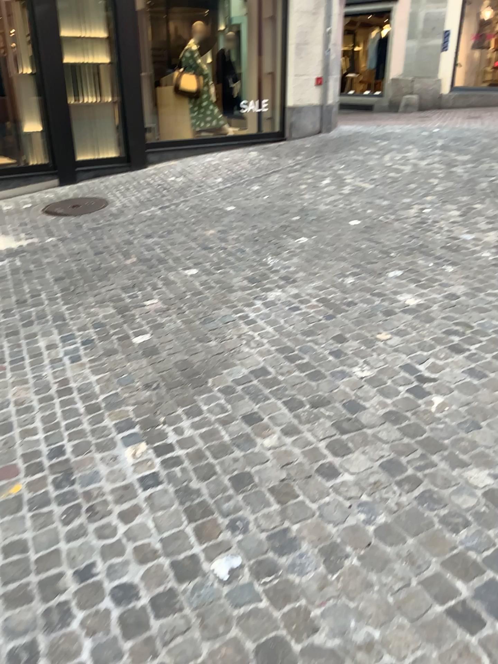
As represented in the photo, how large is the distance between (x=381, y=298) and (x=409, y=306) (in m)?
0.20

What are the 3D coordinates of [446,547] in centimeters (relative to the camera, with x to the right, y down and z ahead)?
(61, 69, 171)

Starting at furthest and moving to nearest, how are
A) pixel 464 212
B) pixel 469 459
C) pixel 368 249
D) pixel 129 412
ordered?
pixel 464 212
pixel 368 249
pixel 129 412
pixel 469 459

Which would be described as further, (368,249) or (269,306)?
(368,249)

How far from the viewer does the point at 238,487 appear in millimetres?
2043

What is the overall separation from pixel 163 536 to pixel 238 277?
2368 millimetres

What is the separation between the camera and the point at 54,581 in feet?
5.72

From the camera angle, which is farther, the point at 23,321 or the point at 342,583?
the point at 23,321

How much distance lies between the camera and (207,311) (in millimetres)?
3496

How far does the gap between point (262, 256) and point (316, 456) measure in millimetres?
2401

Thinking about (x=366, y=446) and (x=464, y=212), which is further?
(x=464, y=212)

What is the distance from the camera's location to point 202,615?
1.58m

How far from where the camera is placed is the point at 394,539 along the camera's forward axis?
1756 mm

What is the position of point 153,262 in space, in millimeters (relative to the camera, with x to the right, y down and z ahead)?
(-771, -510, 4477)

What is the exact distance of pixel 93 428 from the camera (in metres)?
2.48

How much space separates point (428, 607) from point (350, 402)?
1.02 m

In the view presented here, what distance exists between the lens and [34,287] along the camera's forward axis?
418 centimetres

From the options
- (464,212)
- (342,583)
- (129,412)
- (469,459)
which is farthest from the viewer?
(464,212)

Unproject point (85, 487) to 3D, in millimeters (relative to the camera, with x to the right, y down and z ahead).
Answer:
(-622, 624, 2111)

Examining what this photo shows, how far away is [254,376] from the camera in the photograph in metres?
2.74

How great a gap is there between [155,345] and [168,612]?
173cm

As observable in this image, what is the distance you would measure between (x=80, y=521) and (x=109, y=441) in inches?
18.3

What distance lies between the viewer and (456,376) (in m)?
2.53
